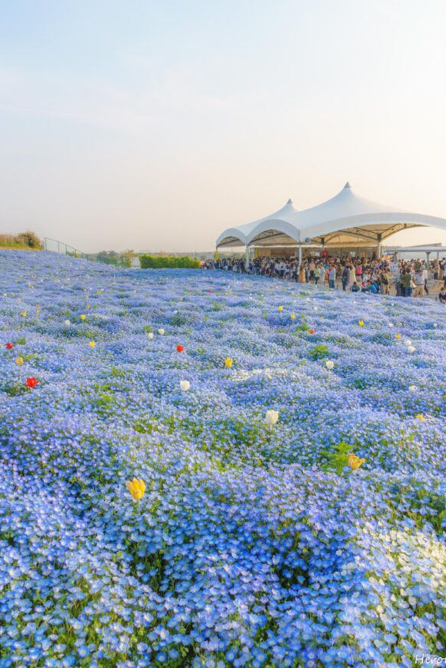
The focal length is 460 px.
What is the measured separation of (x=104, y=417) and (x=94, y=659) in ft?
9.27

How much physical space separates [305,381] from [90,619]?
472 centimetres

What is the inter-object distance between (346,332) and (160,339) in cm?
421

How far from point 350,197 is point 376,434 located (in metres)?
31.9

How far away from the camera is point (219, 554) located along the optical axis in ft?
9.71

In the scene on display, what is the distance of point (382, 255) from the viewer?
43887 mm

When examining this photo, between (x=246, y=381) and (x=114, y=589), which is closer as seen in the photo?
(x=114, y=589)

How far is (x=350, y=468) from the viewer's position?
3893mm

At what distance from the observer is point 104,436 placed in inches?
167

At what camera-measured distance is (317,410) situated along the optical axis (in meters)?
5.50

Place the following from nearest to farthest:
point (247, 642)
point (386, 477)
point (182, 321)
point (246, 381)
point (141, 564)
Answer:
point (247, 642)
point (141, 564)
point (386, 477)
point (246, 381)
point (182, 321)

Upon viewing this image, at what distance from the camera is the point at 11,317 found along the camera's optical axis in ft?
37.1

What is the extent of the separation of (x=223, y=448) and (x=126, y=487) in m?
1.24

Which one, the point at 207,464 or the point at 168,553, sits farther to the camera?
the point at 207,464

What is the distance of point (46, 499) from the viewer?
3.39 m

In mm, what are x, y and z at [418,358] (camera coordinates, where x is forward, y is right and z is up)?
(7721, 3321, -418)

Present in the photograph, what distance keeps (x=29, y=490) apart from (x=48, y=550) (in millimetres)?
827

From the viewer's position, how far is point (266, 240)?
143ft

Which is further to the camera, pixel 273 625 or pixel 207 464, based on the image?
pixel 207 464

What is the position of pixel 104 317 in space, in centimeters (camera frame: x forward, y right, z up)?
(1133, -295, 42)

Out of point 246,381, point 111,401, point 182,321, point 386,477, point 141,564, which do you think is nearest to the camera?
point 141,564

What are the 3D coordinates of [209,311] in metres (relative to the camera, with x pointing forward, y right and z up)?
(13.10, -0.39, 0.64)

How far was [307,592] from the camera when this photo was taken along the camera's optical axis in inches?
105
